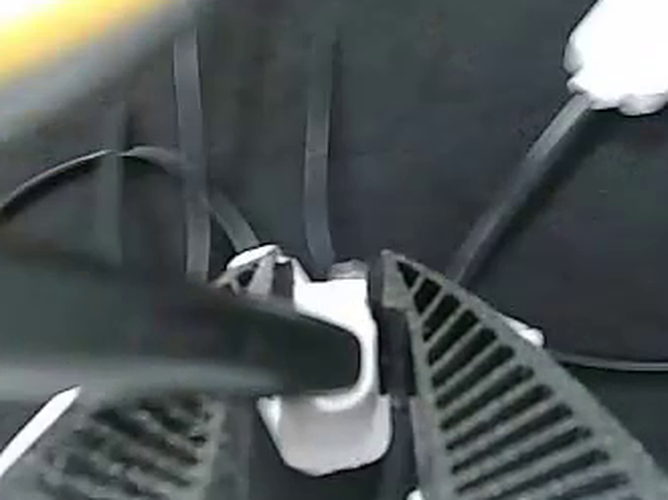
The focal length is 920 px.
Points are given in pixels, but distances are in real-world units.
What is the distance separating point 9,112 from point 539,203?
188 mm

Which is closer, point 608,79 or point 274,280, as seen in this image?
point 274,280

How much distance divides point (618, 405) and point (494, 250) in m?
0.052

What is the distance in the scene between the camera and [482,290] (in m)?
0.250

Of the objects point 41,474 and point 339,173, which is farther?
point 339,173

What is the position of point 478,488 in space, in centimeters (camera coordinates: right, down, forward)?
(1.4, 2.3, 9.2)

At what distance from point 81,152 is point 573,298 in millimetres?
149

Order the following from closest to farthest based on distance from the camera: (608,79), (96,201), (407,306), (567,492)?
(567,492) → (407,306) → (608,79) → (96,201)

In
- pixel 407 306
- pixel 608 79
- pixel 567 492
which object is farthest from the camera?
pixel 608 79

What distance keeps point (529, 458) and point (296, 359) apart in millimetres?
27

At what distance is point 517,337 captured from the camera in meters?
0.111

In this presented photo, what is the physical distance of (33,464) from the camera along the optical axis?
94 mm

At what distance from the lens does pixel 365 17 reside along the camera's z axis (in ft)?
0.916

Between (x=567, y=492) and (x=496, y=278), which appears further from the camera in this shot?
(x=496, y=278)

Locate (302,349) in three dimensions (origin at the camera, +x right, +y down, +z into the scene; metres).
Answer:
(-0.003, 0.011, 0.104)

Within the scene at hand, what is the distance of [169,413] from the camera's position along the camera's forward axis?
101 mm

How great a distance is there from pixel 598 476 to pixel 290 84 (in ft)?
0.666

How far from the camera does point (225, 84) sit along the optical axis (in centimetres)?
27.9

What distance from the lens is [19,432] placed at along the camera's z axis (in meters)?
0.259

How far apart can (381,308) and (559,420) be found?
33 millimetres

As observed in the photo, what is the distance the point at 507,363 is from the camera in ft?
0.359

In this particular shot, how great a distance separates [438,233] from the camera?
10.10 inches

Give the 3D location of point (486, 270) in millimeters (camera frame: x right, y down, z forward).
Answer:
(42, 6, 252)
